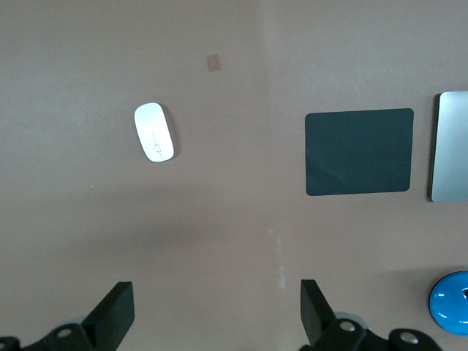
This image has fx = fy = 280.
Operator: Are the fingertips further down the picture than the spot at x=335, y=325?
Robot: no
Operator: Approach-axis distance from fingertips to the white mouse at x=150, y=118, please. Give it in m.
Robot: ~0.387 m
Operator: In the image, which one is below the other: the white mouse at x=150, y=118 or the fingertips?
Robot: the fingertips
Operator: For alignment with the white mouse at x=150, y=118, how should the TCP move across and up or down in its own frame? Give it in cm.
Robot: left by 15.4 cm; up by 14.3 cm
